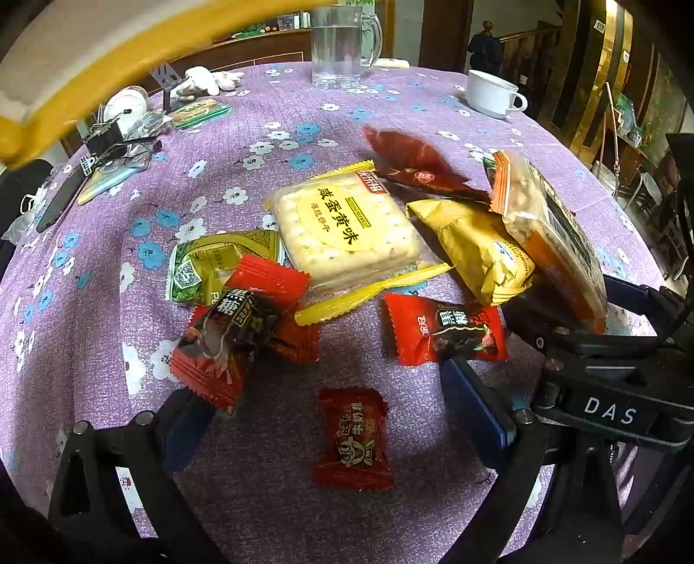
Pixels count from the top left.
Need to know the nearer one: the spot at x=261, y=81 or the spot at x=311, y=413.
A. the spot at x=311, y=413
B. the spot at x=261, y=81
A
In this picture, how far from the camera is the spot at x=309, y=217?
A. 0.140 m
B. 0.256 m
A
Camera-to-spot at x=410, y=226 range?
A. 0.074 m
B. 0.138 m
B
